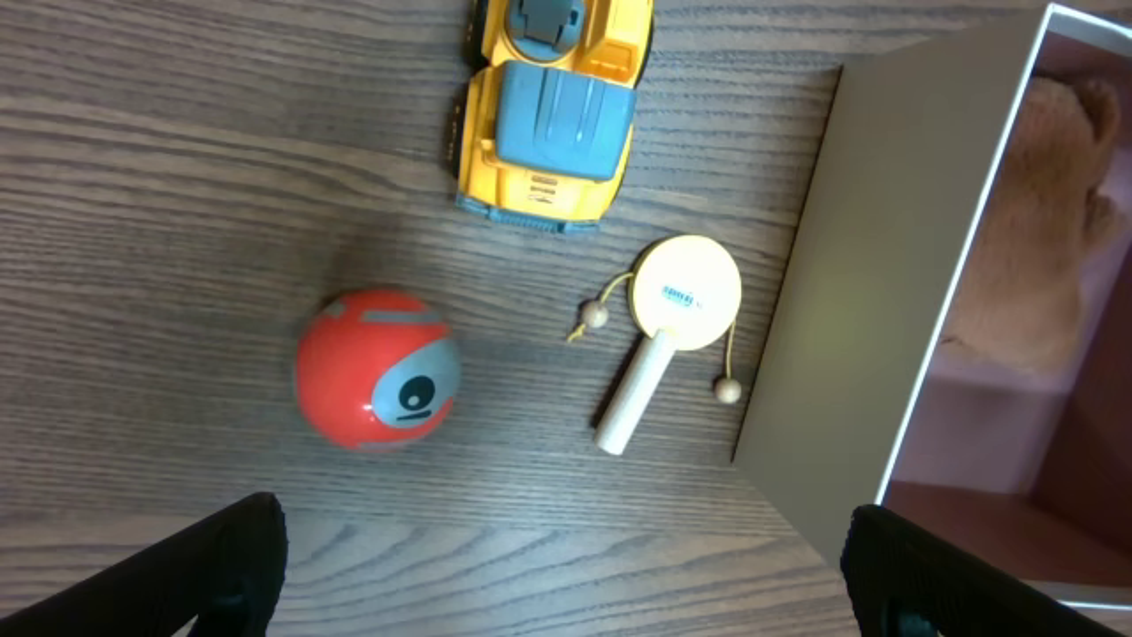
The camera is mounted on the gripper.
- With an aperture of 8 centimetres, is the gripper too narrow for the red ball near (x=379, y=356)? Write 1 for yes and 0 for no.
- 0
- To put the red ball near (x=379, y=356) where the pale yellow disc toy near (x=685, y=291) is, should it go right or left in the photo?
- Right
